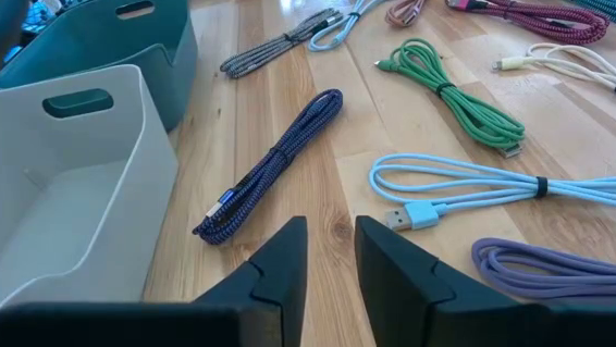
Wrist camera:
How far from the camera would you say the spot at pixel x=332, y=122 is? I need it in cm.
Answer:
Its depth is about 29.3 cm.
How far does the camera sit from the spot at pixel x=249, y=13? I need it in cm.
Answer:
51.0 cm.
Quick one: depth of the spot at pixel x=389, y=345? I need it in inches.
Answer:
The spot at pixel x=389, y=345 sits about 3.1 in away.
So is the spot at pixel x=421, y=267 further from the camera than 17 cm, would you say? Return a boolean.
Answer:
False
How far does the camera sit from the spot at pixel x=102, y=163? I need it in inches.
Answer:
12.0 in or so.
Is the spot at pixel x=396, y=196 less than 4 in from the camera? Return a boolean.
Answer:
False
